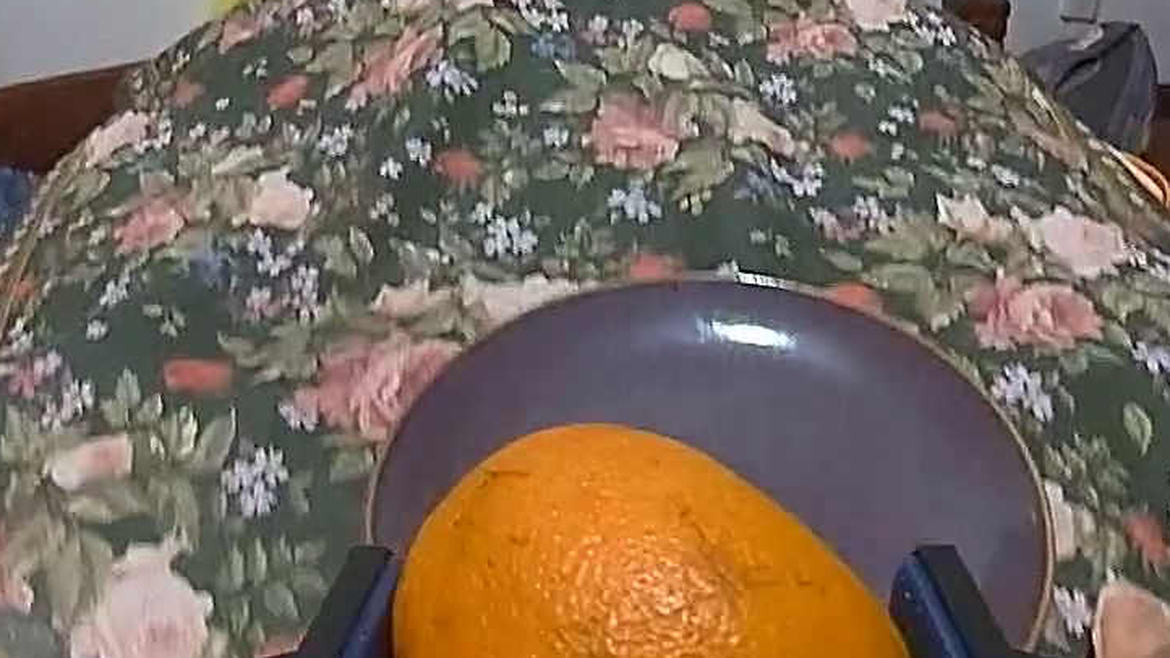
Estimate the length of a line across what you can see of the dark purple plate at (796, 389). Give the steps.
Actual size ≈ 19.4 cm
Edges: (422, 394), (1038, 482)
Size in the image = sqrt((1038 - 422)^2 + (482 - 394)^2) = 622 px
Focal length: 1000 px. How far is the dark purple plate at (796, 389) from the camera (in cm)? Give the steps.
Distance = focal length * actual size / size in the image = 1000 * 19.4 / 622 = 31.2 cm
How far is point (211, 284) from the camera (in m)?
0.406
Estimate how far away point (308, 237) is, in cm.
45.0
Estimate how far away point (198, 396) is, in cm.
32.9
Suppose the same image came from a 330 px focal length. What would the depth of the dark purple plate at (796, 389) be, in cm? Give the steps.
Distance = focal length * actual size / size in the image = 330 * 19.4 / 622 = 10.3 cm
